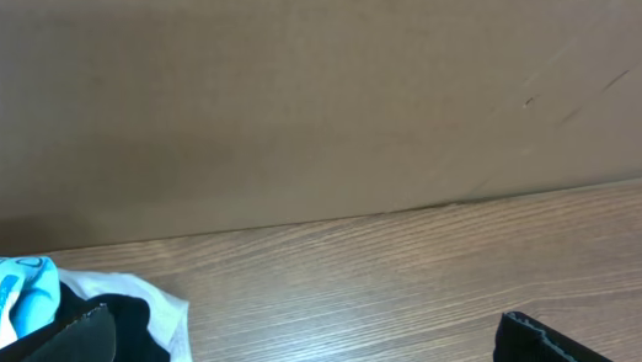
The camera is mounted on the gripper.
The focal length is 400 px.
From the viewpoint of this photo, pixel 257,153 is 34.1 centimeters away.
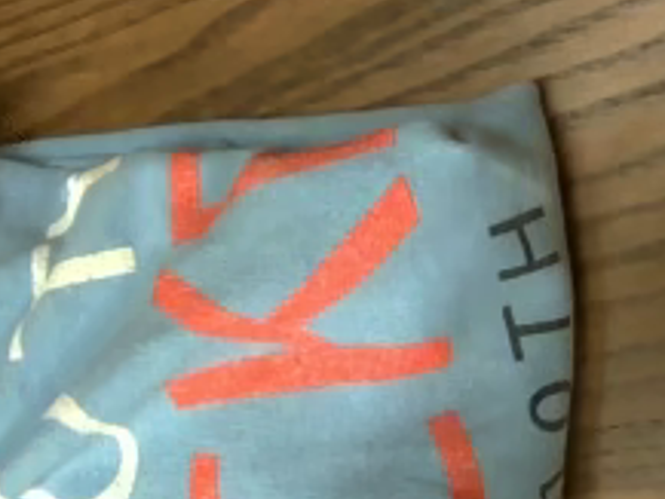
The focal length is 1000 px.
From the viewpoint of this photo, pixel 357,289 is 19.2 centimeters away.
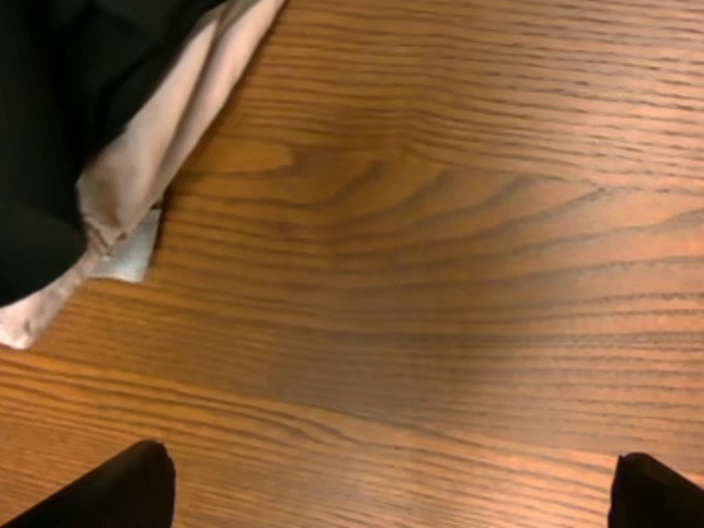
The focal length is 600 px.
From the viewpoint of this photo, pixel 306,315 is 28.2 centimeters away.
